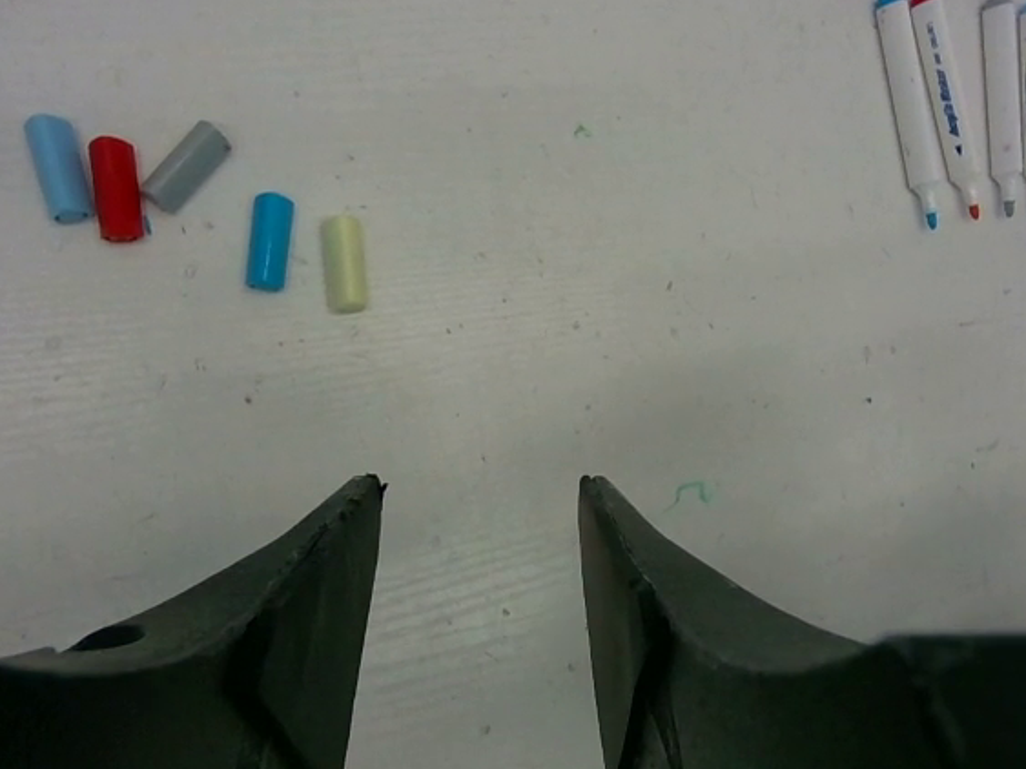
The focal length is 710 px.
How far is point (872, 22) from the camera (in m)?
0.330
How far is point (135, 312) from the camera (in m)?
0.221
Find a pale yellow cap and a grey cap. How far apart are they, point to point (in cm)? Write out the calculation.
Pale yellow cap: at (345, 274), depth ~ 23.7 cm
Grey cap: at (203, 146), depth ~ 22.4 cm
Gap in the image plane ~ 5.7 cm
Depth gap = 23.7 - 22.4 = 1.3 cm
Distance = sqrt(gap in the image plane**2 + depth gap**2) = sqrt(5.7**2 + 1.3**2) = 5.8 cm
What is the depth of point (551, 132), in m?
0.272
